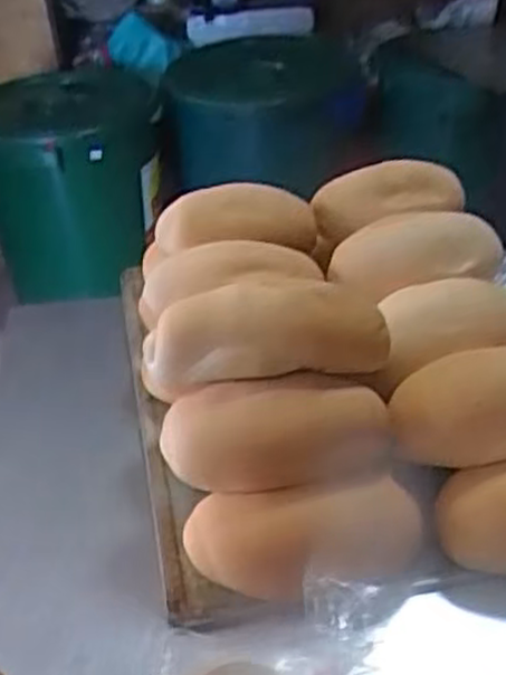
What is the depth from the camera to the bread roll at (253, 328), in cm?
52.5
